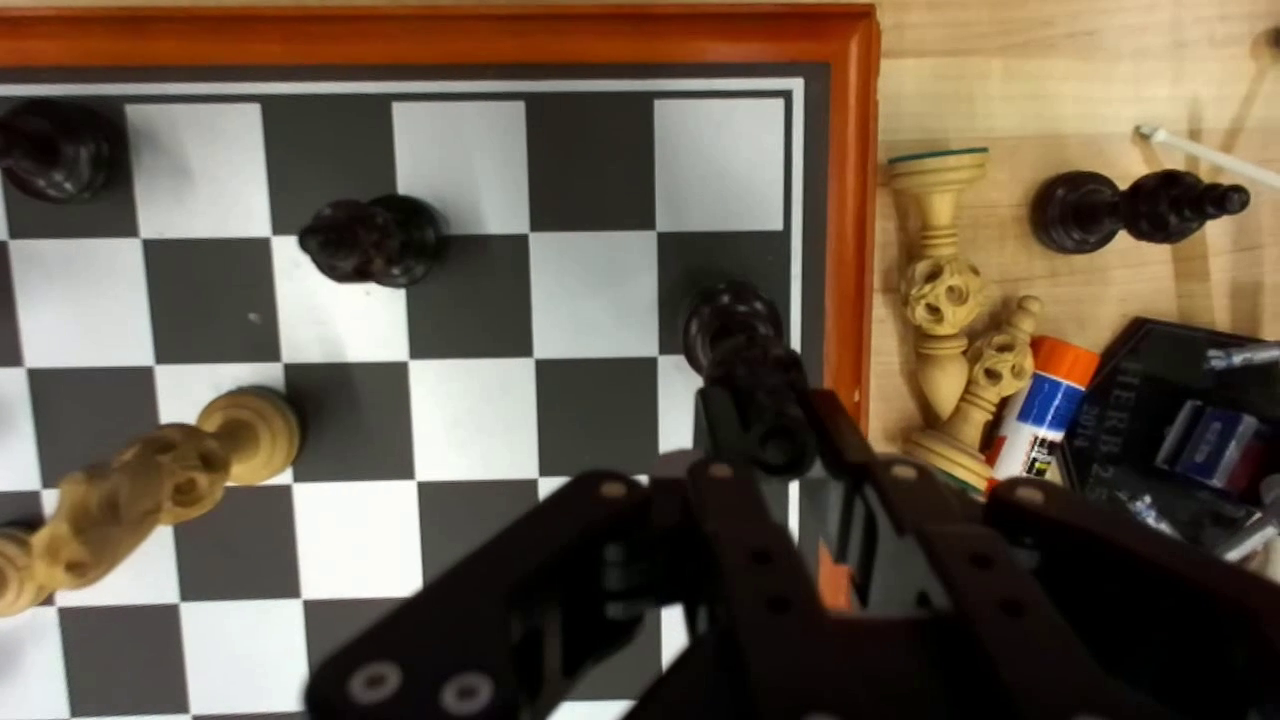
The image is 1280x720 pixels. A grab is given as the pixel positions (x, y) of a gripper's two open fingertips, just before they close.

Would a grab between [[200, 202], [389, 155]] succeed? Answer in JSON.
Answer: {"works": false, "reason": "slips"}

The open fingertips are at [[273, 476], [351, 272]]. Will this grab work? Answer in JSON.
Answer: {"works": false, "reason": "finger_hits_object"}

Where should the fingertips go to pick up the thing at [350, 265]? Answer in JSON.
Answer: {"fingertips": [[334, 347], [418, 135]]}

